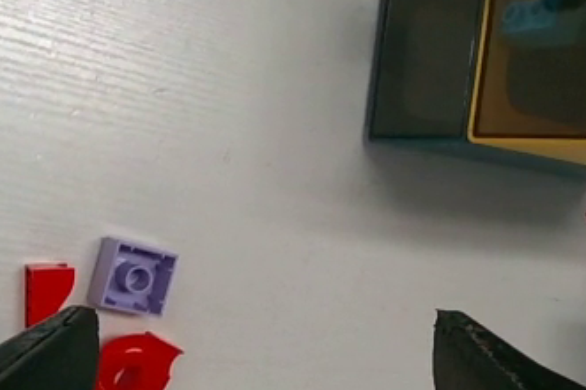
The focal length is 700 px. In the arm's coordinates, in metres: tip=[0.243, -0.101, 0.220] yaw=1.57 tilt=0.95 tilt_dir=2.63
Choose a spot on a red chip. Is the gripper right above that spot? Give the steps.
Red chip: pixel (48, 289)
Spot straight below the gripper: (24, 245)
Error right in the image: about 0.006 m
Error up in the image: about -0.019 m
Image right, in the arm's axes = (cos(yaw), sin(yaw)) = (cos(1.57), sin(1.57)) = (0.001, 1.000)
Image up, in the arm's axes = (-sin(yaw), cos(yaw)) = (-1.000, 0.001)
Move = error right * image right + error up * image up = 0.006 * (0.001, 1.000) + (-0.019) * (-1.000, 0.001) = (0.019, 0.006) m
New position = tip + move = (0.243, -0.101) + (0.019, 0.006) = (0.262, -0.095) m
Distance to move = sqrt(0.019^2 + 0.006^2) = 0.01992 m
Lined up (within 0.02 m)? 0.01992 < 0.02, so yes
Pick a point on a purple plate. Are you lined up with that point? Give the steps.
Purple plate: pixel (133, 277)
Spot straight below the gripper: (24, 245)
Error right in the image: about 0.047 m
Error up in the image: about -0.017 m
Image right, in the arm's axes = (cos(yaw), sin(yaw)) = (cos(1.57), sin(1.57)) = (0.001, 1.000)
Image up, in the arm's axes = (-sin(yaw), cos(yaw)) = (-1.000, 0.001)
Move = error right * image right + error up * image up = 0.047 * (0.001, 1.000) + (-0.017) * (-1.000, 0.001) = (0.017, 0.047) m
New position = tip + move = (0.243, -0.101) + (0.017, 0.047) = (0.260, -0.054) m
Distance to move = sqrt(0.017^2 + 0.047^2) = 0.050 m
Lined up (within 0.02 m)? 0.050 >= 0.02, so no
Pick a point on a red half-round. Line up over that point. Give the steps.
Red half-round: pixel (133, 376)
Spot straight below the gripper: (24, 245)
Error right in the image: about 0.047 m
Error up in the image: about -0.067 m
Image right, in the arm's axes = (cos(yaw), sin(yaw)) = (cos(1.57), sin(1.57)) = (0.001, 1.000)
Image up, in the arm's axes = (-sin(yaw), cos(yaw)) = (-1.000, 0.001)
Move = error right * image right + error up * image up = 0.047 * (0.001, 1.000) + (-0.067) * (-1.000, 0.001) = (0.067, 0.047) m
New position = tip + move = (0.243, -0.101) + (0.067, 0.047) = (0.310, -0.054) m
Distance to move = sqrt(0.067^2 + 0.047^2) = 0.082 m
Already lined up (within 0.02 m)? 0.082 >= 0.02, so no
